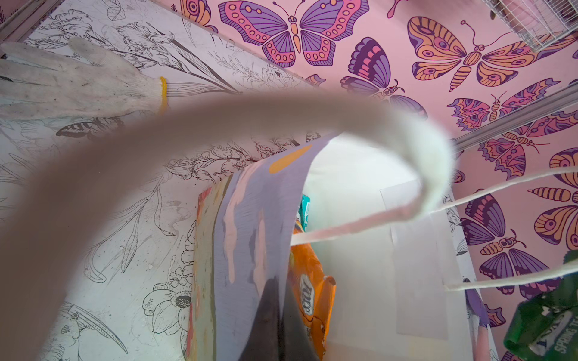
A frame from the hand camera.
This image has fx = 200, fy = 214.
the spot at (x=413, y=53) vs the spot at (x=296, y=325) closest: the spot at (x=296, y=325)
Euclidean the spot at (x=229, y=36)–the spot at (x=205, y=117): 26 centimeters
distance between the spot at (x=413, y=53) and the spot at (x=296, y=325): 66 centimeters
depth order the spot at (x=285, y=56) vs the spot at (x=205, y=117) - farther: the spot at (x=285, y=56)
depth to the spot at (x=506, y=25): 45 centimeters
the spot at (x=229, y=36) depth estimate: 53 centimeters
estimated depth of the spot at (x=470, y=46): 49 centimeters
